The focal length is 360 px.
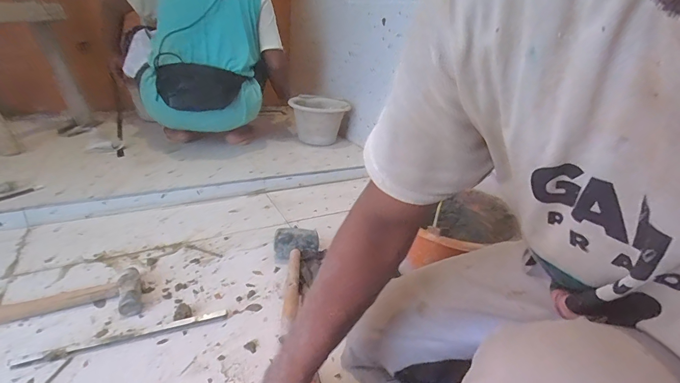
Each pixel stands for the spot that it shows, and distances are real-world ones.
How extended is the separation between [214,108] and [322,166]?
0.405 meters

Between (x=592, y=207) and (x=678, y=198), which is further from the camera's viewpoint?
(x=592, y=207)

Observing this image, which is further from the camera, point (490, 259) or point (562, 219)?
point (490, 259)

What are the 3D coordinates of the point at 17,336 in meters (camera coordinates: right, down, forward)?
(-0.534, 0.239, 0.590)

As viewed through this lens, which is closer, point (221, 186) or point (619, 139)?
point (619, 139)

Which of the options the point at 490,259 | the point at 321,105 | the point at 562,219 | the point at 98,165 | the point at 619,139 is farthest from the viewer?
the point at 321,105

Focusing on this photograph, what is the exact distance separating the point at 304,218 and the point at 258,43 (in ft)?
2.143

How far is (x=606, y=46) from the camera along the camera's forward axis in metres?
0.176

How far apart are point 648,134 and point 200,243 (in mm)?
874

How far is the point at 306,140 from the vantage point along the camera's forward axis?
1.396m

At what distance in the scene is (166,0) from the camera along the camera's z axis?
3.627 feet

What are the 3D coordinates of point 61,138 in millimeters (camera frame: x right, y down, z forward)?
(-983, -186, 1259)

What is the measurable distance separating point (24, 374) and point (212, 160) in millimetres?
767

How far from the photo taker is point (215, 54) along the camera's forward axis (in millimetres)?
1164

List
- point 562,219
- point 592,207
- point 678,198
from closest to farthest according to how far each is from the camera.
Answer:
1. point 678,198
2. point 592,207
3. point 562,219

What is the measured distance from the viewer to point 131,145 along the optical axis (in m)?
1.254

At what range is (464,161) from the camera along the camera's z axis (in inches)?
11.48

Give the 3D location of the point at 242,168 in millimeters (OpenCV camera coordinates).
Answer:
(-320, -76, 1174)

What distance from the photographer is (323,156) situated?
131.8 centimetres

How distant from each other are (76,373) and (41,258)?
353 millimetres

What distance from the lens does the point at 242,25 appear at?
1190 mm

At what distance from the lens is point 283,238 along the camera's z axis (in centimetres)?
82.0

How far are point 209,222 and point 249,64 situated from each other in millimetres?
589
